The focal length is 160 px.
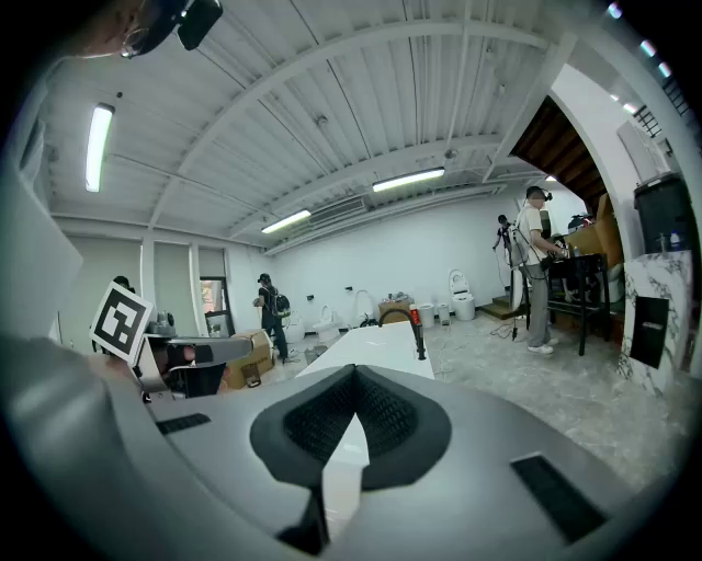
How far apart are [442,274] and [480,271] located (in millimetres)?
1152

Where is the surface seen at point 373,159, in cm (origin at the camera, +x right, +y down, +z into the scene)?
(44.4, -243.2, 287.0)

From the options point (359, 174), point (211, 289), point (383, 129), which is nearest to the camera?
point (383, 129)

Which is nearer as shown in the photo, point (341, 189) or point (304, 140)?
point (304, 140)

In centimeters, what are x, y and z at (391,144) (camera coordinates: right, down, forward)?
(74.6, -257.1, 255.1)

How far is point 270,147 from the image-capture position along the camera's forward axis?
215.9 cm

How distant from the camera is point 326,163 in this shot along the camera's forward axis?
2.87 m

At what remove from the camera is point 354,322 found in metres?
5.15

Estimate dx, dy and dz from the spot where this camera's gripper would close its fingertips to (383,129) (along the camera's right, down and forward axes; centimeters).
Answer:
(54.7, -260.2, 209.1)

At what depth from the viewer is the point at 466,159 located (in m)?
2.94

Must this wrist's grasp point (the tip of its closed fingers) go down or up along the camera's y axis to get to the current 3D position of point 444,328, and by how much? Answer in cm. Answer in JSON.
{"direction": "down", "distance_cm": 105.6}

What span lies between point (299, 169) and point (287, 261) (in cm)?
372.3

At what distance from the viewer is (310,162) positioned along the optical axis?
275.5 centimetres

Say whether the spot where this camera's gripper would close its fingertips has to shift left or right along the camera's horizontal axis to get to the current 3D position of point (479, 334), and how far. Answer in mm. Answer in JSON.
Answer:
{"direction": "right", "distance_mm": 2443}

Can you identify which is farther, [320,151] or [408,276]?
[408,276]

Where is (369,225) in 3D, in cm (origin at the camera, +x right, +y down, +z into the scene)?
(55.9, -175.0, 503.7)

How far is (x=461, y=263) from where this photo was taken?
4.19 meters

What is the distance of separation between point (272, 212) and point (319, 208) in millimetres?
1198

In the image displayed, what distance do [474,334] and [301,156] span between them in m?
4.66

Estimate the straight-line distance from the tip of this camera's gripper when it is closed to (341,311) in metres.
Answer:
5.29

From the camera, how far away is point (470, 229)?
13.464 ft

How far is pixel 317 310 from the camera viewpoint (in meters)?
5.57

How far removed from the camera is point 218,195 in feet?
9.29

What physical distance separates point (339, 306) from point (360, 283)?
3.357 ft

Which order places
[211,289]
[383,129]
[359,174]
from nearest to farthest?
[383,129], [359,174], [211,289]

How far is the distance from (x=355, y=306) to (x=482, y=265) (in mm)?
3954
